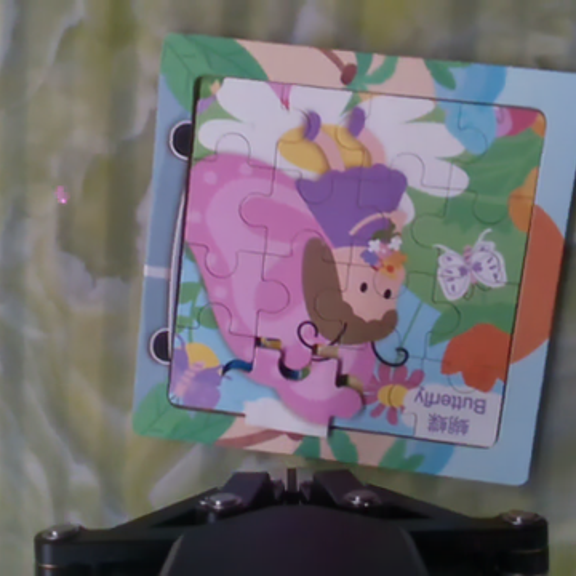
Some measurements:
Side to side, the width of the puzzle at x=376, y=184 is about 14 centimeters.
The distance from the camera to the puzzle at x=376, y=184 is 26 centimeters.
